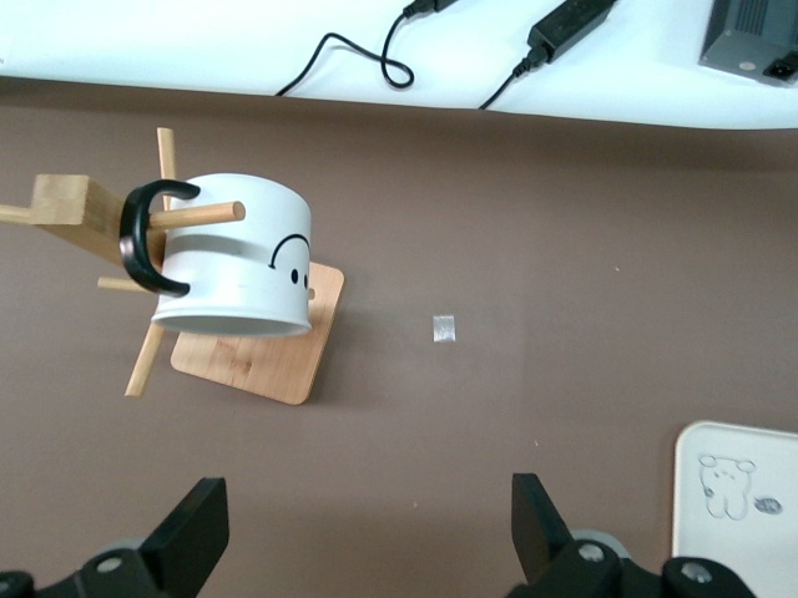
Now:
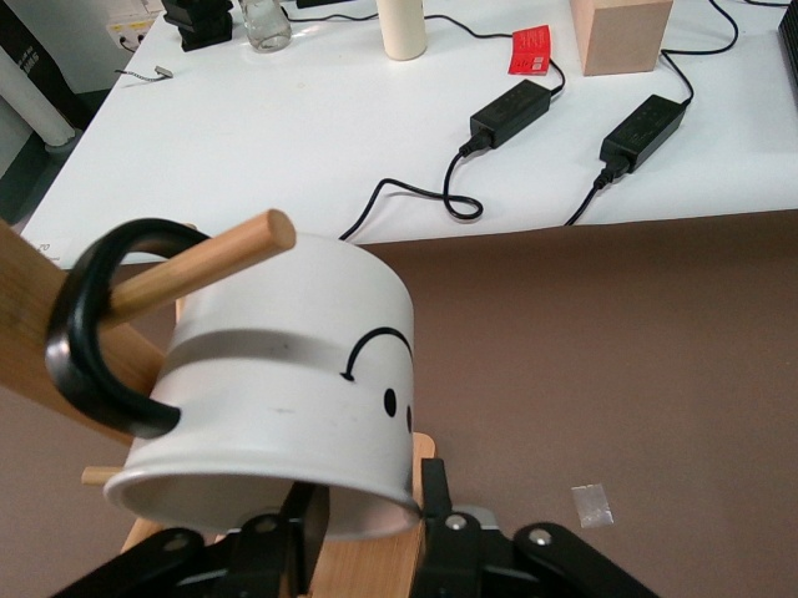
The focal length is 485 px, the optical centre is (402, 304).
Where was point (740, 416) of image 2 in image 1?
[556, 282]
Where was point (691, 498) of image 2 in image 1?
[507, 330]
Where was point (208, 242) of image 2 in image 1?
[201, 207]
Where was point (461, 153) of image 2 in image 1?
[405, 14]
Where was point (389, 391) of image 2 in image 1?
[294, 270]
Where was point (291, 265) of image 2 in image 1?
[241, 198]
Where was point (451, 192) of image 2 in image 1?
[389, 55]
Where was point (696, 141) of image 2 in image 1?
[613, 39]
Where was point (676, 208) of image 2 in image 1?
[574, 106]
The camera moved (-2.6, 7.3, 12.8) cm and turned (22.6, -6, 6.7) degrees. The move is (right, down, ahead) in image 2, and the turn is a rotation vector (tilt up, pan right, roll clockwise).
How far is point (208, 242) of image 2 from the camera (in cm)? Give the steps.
In image 1: (201, 207)
Lens distortion: small
Without the rotation = (201, 207) rotated by (-22.6, 6, -6.7) degrees = (259, 421)
Parallax in y = 421 - 242 = 179 px
Pixels from centre = 421 - 304 = 117 px
Depth = (focal length * move down - pixels from centre * move ahead) / parallax = (485 * 7.3 - 117 * 12.8) / 179 = (3540.5 - 1497.6) / 179 = 2042.9 / 179 = 11.4 cm
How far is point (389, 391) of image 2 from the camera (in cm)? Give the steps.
In image 1: (294, 270)
Lens distortion: small
Without the rotation = (294, 270) rotated by (-22.6, 6, -6.7) degrees = (351, 476)
Parallax in y = 476 - 391 = 85 px
Pixels from centre = 476 - 304 = 172 px
Depth = (focal length * move down - pixels from centre * move ahead) / parallax = (485 * 7.3 - 172 * 12.8) / 85 = (3540.5 - 2201.6) / 85 = 1338.9 / 85 = 15.8 cm
